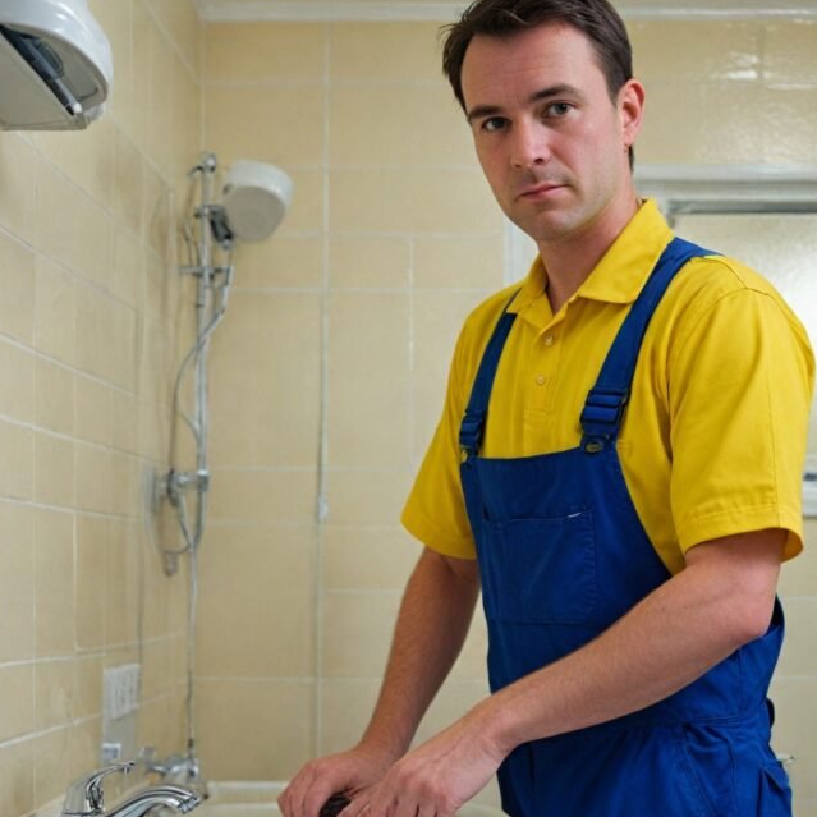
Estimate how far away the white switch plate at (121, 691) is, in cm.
183.2
